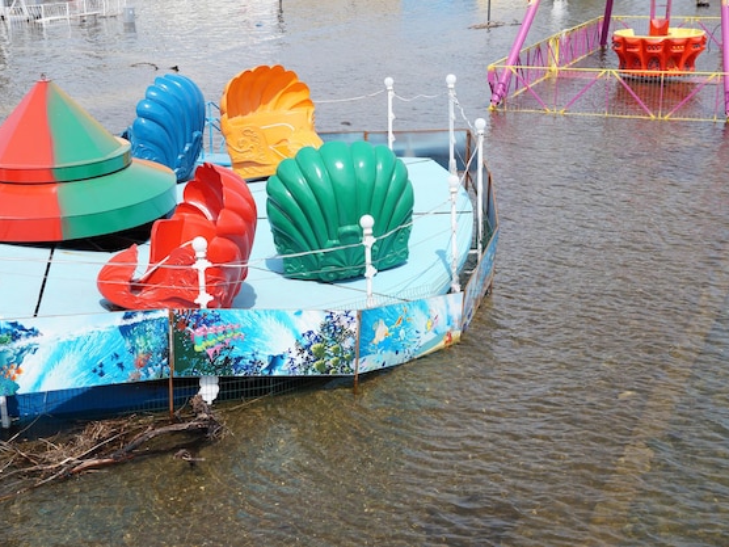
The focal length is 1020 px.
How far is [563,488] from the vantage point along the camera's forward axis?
12.0 meters

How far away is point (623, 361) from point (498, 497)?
4.16 metres

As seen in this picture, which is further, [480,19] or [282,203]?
[480,19]

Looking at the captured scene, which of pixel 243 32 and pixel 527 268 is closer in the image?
pixel 527 268

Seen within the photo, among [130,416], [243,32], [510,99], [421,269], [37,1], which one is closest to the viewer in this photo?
[130,416]

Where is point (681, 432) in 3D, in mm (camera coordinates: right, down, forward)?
(4070, 2039, 13135)

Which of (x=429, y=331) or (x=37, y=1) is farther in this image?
(x=37, y=1)

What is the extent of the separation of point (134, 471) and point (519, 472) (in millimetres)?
4639

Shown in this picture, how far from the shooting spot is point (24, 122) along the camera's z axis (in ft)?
53.0

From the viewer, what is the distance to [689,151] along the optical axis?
2630 cm

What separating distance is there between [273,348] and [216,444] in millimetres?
1414

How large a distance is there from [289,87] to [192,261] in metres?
8.03

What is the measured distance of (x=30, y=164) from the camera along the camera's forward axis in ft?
52.1

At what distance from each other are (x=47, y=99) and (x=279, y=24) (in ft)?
121

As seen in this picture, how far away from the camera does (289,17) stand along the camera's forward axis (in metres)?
54.4

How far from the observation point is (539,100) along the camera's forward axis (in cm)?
3115

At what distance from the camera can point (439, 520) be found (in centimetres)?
1141

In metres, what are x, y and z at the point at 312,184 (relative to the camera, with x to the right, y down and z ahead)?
(-0.78, -1.35, 15.45)

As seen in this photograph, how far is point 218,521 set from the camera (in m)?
11.4

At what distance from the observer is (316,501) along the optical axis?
462 inches

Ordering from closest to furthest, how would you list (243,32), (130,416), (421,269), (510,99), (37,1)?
(130,416), (421,269), (510,99), (243,32), (37,1)

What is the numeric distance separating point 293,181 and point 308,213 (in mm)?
536

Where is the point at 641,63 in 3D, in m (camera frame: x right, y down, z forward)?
(9.48, -7.17, 34.93)
